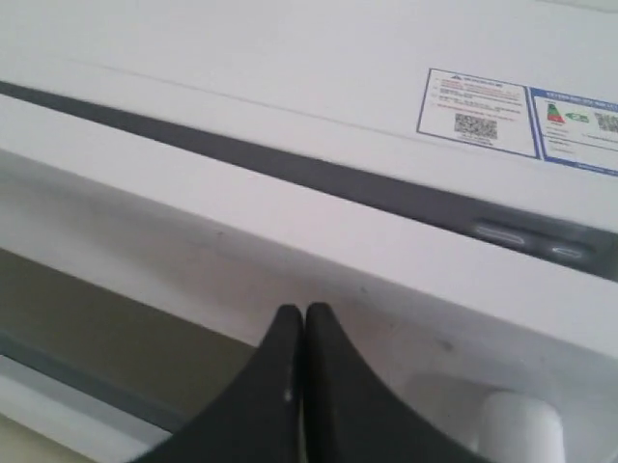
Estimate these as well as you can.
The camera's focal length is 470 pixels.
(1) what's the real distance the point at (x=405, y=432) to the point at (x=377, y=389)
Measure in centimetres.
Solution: 1.3 centimeters.
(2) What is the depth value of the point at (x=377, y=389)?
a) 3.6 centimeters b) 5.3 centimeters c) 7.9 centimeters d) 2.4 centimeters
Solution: c
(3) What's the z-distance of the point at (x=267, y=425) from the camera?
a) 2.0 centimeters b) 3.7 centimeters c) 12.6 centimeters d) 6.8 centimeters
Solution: d
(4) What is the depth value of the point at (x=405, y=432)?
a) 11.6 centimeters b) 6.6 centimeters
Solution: b
